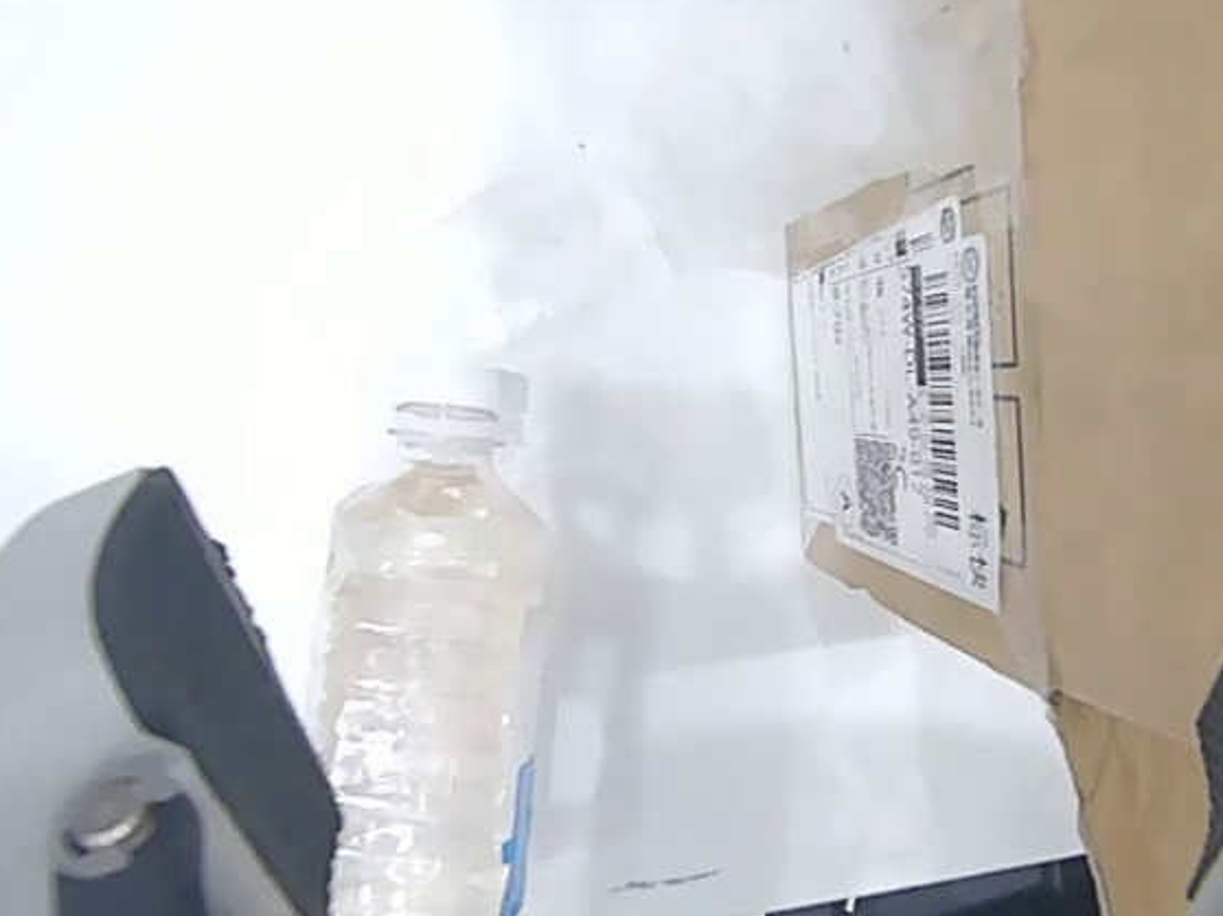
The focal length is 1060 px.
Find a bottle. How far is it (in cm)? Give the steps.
Location: (437, 570)
Edge pixels: (321, 689), (535, 705)
Apparent size = √((535 − 321)² + (705 − 689)²) = 215 px
True size ≈ 6.1 cm
Depth = focal length × true size / apparent size = 1060 × 6.1 / 215 = 30.1 cm
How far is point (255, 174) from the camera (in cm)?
29.6
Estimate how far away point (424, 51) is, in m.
0.30
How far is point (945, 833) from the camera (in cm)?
38.0
